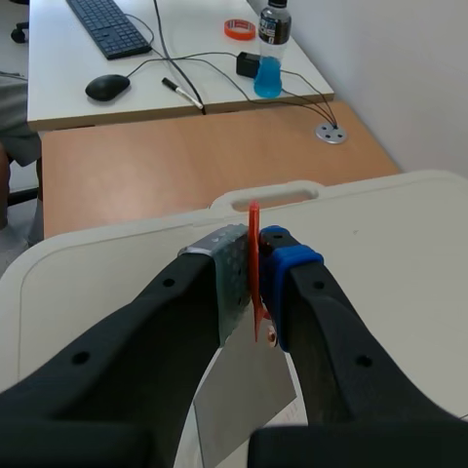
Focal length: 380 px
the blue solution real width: 5.8cm.
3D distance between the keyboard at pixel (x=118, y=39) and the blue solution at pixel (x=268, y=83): 41.1cm.
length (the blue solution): 9.2cm.
